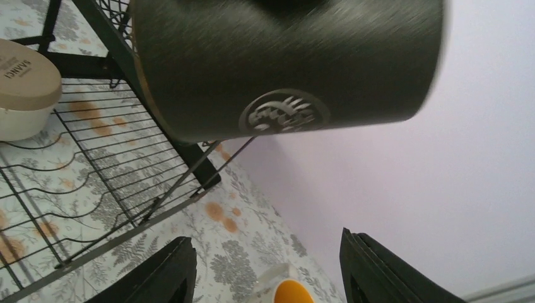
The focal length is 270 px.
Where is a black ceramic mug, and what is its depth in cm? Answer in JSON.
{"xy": [257, 67], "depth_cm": 9.9}
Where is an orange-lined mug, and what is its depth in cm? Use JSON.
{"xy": [279, 288], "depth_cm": 36.0}
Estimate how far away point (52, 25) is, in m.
0.339
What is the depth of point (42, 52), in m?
0.364
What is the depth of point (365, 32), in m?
0.090
